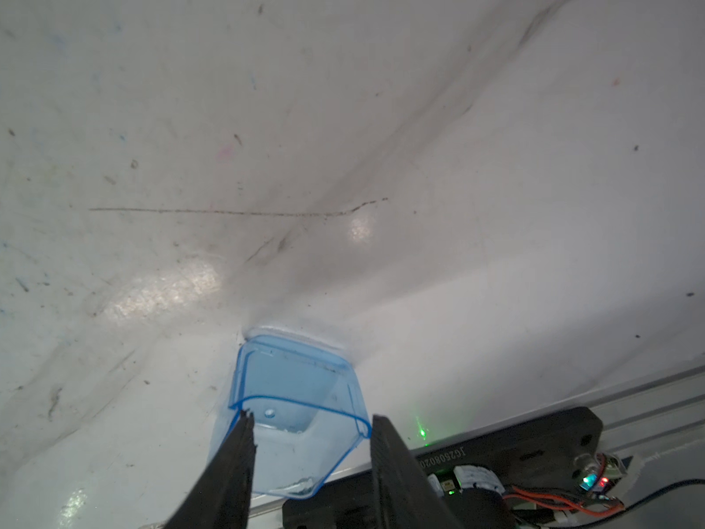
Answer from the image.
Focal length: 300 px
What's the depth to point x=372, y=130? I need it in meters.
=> roughly 0.10 meters
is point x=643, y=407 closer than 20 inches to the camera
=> yes
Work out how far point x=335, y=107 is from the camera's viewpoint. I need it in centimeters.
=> roughly 9 centimeters
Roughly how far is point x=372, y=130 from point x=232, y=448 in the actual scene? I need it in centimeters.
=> roughly 10 centimeters
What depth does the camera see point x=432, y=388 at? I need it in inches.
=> roughly 6 inches
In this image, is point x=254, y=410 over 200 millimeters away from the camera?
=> no
